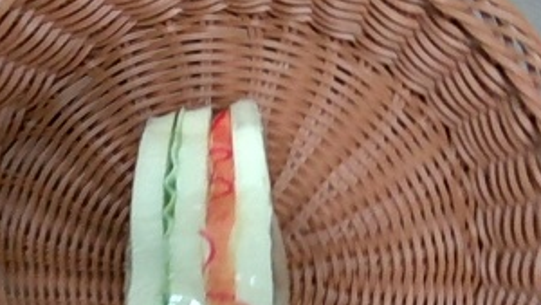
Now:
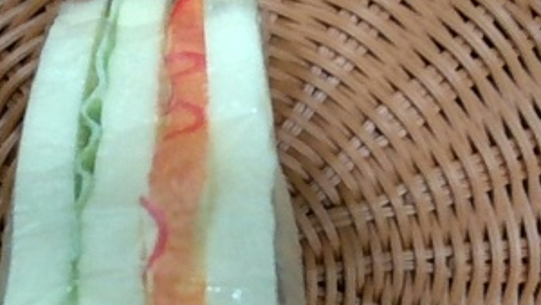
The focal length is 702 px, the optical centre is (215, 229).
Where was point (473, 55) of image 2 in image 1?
[385, 139]
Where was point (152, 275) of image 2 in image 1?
[207, 271]
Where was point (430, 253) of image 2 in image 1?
[366, 258]
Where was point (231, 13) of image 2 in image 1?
[247, 128]
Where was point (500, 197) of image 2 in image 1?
[407, 223]
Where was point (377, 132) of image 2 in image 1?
[330, 187]
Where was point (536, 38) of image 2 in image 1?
[423, 127]
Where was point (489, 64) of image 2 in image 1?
[395, 143]
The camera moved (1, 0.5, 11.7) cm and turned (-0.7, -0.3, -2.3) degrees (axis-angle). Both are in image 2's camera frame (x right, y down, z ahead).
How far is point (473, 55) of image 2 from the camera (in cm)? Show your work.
Match in image 1: (385, 139)
Lens distortion: small
With the camera's turn undone = (385, 139) rotated by (0.7, 0.3, 2.3) degrees = (393, 137)
Disparity in y = 137 - 55 = 82 px
Pixels from centre = 137 - 229 = -92 px
Depth = (focal length · move down - pixels from centre · move ahead) / disparity = (702 · 0.5 - (-92) · 11.7) / 82 = (351 - (-1076.4)) / 82 = 1427.4 / 82 = 17.4 cm
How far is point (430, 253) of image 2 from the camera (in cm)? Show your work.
Match in image 1: (366, 258)
Lens distortion: small
With the camera's turn undone = (366, 258) rotated by (0.7, 0.3, 2.3) degrees = (369, 256)
Disparity in x = 369 - 430 = -61 px
Pixels from centre = 369 - 215 = 154 px
Depth = (focal length · move right - pixels from centre · move ahead) / disparity = (702 · 1 - 154 · 11.7) / (-61) = (702 - 1801.8) / (-61) = -1099.8 / (-61) = 18.0 cm
